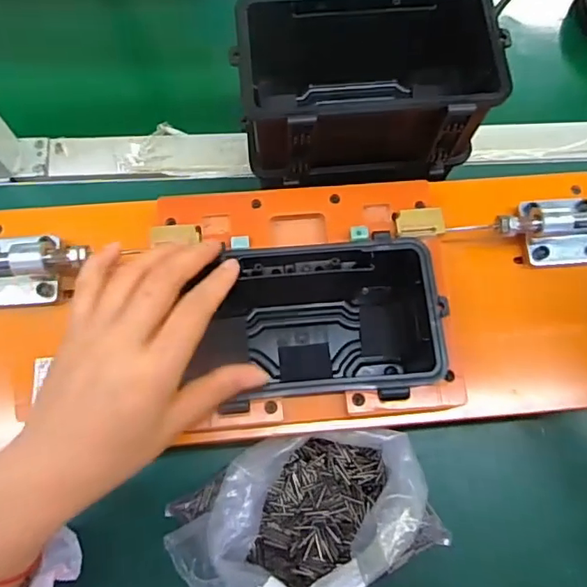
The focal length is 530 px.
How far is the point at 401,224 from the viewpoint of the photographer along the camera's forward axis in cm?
36.5

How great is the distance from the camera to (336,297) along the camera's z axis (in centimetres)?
42.3

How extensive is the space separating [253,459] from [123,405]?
150mm

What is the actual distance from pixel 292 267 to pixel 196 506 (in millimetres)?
196

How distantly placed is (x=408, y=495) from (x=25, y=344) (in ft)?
0.951

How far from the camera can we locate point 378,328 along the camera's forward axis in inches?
16.38

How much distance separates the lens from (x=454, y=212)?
39.1cm

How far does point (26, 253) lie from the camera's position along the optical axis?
1.128 ft

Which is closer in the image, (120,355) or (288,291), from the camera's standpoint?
(120,355)

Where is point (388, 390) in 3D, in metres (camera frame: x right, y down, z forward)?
(0.061, 0.062, 0.336)

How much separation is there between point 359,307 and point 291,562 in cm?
19.8

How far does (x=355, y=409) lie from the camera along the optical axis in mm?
334

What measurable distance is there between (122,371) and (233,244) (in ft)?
0.415

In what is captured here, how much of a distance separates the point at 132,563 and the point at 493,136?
50.6cm

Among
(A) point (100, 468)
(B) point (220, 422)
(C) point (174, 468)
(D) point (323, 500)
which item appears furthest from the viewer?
(C) point (174, 468)

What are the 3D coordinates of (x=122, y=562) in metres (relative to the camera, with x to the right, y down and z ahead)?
(-0.137, 0.215, 0.421)

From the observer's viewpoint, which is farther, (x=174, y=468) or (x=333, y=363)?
(x=174, y=468)

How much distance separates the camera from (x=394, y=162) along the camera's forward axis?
0.413 m

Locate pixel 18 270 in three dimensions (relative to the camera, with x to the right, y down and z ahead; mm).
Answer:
(-181, -15, 346)

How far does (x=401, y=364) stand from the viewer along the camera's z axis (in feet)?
1.334

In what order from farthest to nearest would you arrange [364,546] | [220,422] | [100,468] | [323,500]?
[323,500] → [364,546] → [220,422] → [100,468]

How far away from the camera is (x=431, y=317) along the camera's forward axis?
1.137 ft

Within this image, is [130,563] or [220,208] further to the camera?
[130,563]
